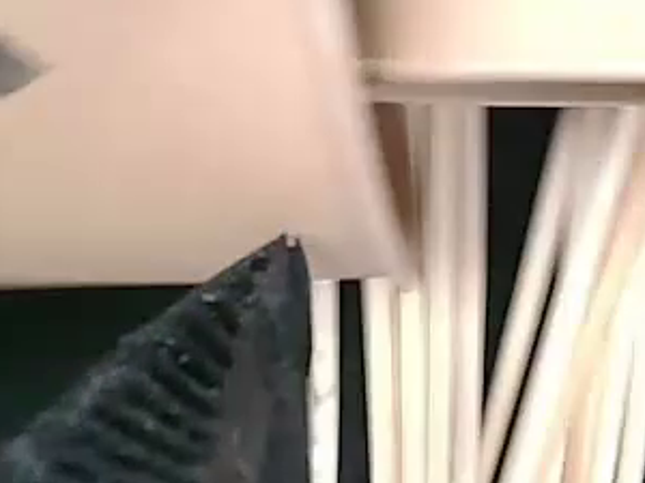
the point at column 628, row 297 depth value (inches): 7.9
the point at column 433, row 155 z distance from camera (inches): 7.5
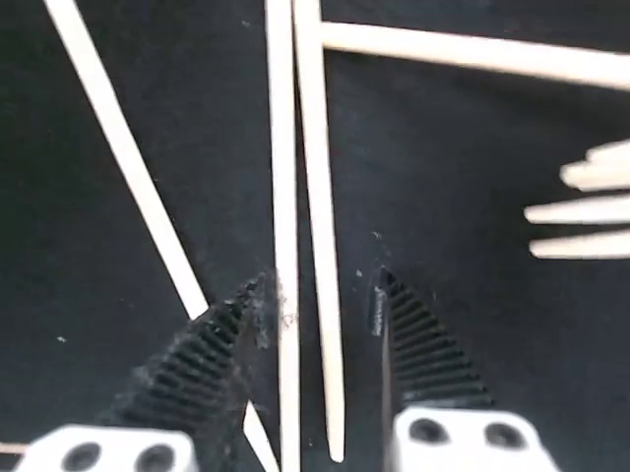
the slanting stick at pixel column 123, row 162 depth value (inches): 4.8
the point at column 583, row 41 z distance from camera (inches): 4.6
